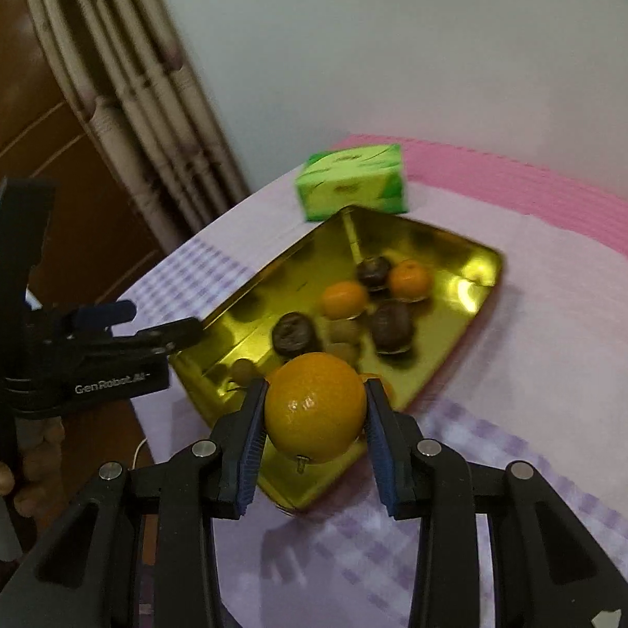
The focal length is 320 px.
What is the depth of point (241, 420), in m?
0.092
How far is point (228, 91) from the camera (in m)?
0.749
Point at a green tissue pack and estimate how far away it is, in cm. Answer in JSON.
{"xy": [367, 175], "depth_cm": 33.4}
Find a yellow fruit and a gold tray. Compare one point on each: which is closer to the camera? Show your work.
Yellow fruit: at (316, 399), depth ~ 9.8 cm
Gold tray: at (292, 282), depth ~ 30.6 cm
Comparison: 9.8 < 30.6
Closer to the camera: yellow fruit
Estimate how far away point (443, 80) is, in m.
0.373
